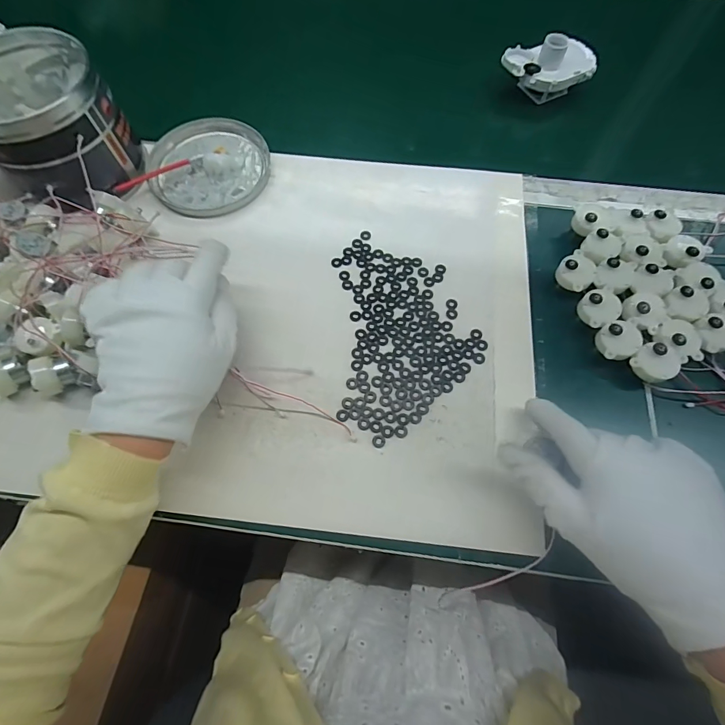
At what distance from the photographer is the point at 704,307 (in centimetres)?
32.3

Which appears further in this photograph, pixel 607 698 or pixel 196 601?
pixel 196 601

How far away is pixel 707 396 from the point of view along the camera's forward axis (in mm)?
317

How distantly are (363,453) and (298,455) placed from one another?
5.2 cm

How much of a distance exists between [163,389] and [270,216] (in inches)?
8.99

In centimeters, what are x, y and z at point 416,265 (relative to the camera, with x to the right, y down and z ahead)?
(5.4, -9.5, 37.3)

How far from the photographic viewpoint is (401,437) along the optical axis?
30.9 cm

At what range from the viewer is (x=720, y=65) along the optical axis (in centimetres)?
59.6

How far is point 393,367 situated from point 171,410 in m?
0.18

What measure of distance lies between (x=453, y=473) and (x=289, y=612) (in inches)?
8.67

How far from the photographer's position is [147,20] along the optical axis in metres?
1.16

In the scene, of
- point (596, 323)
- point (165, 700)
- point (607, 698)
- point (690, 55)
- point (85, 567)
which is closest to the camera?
point (85, 567)

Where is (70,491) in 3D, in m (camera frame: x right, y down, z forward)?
(-0.174, 0.077, 0.225)

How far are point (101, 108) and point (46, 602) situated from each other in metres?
0.40

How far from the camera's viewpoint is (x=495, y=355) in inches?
13.28

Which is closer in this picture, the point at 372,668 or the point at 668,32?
the point at 372,668

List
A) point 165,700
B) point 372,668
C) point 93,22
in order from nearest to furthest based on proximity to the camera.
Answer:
1. point 372,668
2. point 165,700
3. point 93,22

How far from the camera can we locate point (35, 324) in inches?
12.40

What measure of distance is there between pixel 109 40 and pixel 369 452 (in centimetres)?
150.4

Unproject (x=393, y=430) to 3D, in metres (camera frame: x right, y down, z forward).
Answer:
(0.025, 0.056, 0.312)

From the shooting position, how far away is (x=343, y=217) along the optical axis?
0.40 metres

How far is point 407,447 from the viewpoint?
1.006 ft

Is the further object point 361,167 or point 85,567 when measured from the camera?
point 361,167
